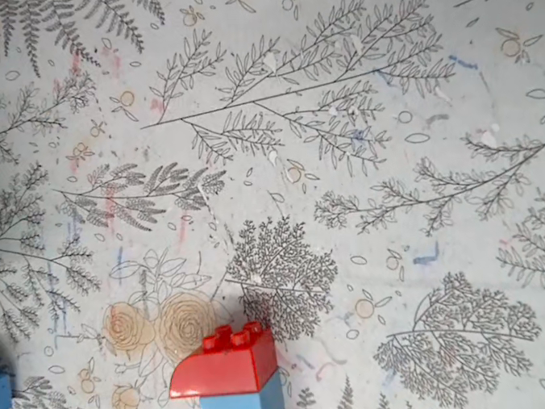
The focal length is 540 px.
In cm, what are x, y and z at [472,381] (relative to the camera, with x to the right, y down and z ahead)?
(9.4, 7.7, 26.1)

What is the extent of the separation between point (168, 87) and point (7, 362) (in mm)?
192

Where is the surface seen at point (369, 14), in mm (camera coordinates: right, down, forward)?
(48, -89, 267)

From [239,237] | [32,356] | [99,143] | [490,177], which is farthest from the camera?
[32,356]

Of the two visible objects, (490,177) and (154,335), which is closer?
(490,177)

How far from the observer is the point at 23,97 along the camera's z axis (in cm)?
33.2

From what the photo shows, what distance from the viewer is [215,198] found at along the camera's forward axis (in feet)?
0.97

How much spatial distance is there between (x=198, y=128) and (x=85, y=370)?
0.495 ft

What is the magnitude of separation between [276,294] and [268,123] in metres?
0.08

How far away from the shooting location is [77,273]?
1.067 feet

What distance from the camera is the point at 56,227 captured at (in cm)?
32.9

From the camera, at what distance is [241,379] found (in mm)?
261

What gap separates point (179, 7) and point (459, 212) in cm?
18.0

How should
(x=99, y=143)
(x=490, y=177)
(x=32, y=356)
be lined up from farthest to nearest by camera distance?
1. (x=32, y=356)
2. (x=99, y=143)
3. (x=490, y=177)

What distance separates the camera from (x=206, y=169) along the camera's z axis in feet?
0.97

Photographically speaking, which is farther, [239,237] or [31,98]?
[31,98]

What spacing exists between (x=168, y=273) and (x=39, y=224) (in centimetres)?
9.1

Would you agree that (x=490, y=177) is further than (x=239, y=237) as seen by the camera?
No

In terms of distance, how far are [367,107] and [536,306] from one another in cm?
11.6

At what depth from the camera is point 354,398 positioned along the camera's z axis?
0.913 ft

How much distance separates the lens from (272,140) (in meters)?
0.28

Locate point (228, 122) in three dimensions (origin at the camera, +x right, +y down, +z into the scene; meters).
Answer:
(-0.024, -0.042, 0.292)

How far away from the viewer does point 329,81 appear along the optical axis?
0.28 metres
